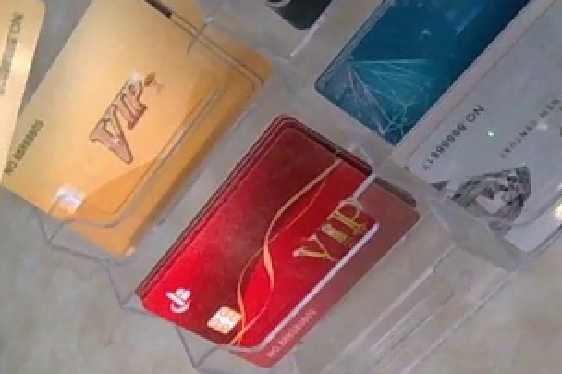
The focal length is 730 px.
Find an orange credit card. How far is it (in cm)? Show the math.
Pixel: (145, 89)
Opposite edges: (57, 59), (195, 165)
Size in pixels = sqrt((195 - 57)^2 + (165 - 59)^2) = 174 px
Actual size ≈ 5.4 cm
Depth = focal length * actual size / size in pixels = 730 * 5.4 / 174 = 22.7 cm
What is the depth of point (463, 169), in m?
0.216
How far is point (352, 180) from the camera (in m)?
0.226
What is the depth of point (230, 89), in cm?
23.3
